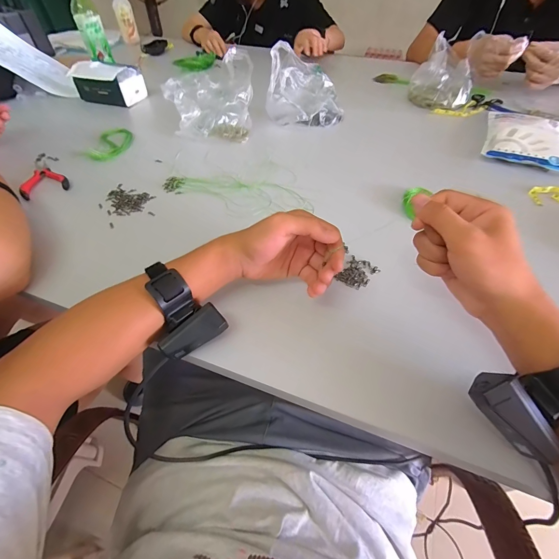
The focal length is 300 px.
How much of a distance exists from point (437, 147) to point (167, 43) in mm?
1098

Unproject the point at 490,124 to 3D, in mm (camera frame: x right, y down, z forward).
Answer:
(455, -334, 658)

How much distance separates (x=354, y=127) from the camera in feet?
2.32

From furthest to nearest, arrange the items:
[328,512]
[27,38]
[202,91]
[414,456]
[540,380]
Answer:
[27,38] > [202,91] > [414,456] > [328,512] > [540,380]

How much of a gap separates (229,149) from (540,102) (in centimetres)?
78.9

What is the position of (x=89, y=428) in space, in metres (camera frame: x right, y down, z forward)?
(-0.257, 0.201, 0.411)

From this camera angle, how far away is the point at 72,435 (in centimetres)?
39.2

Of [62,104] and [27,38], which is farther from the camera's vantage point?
[27,38]

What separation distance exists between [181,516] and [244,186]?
48.7 cm

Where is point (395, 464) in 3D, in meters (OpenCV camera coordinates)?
(0.159, 0.255, 0.419)

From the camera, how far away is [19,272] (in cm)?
38.5

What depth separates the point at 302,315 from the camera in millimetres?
398

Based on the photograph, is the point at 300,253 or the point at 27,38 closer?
the point at 300,253

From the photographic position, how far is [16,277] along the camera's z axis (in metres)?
0.38

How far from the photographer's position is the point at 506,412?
23.6 cm

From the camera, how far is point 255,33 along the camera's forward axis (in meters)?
1.22

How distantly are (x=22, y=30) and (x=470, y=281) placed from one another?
1.56 metres

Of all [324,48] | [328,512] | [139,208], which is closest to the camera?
[328,512]

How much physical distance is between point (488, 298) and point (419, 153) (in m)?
0.47

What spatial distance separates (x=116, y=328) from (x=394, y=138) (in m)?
0.66

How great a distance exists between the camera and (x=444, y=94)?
2.364ft

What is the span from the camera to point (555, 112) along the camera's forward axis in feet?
2.38

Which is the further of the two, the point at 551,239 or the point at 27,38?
the point at 27,38
